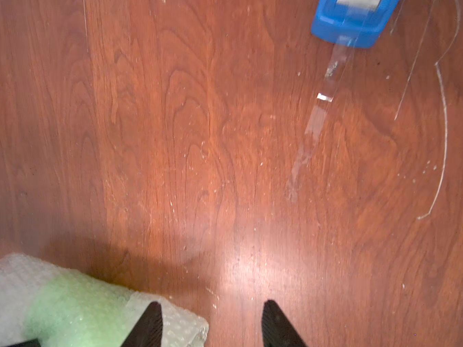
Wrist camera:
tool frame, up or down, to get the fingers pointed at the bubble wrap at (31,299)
down
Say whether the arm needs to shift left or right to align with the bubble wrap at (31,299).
left
